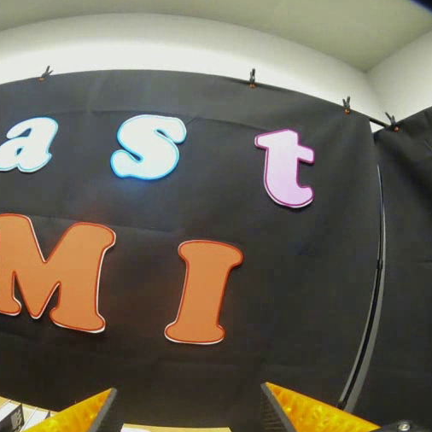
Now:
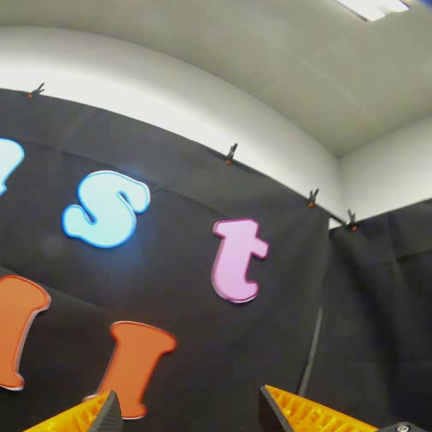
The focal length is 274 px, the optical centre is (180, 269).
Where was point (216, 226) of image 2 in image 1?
[257, 140]
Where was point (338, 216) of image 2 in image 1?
[378, 119]
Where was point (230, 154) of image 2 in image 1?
[251, 79]
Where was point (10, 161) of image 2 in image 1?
[47, 133]
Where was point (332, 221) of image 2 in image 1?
[373, 124]
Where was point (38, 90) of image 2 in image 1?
[47, 72]
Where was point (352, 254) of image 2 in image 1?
[400, 152]
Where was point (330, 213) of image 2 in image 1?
[369, 117]
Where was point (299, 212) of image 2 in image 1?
[337, 117]
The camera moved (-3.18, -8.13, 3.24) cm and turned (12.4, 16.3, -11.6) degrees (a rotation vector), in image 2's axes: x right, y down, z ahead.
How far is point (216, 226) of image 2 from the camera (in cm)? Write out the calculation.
Same point in image 1: (257, 140)
Lens distortion: too large to triangulate
Depth ≈ 74.9 cm
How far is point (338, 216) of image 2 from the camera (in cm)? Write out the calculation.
Same point in image 1: (378, 119)
Lens distortion: too large to triangulate
Depth ≈ 100.2 cm
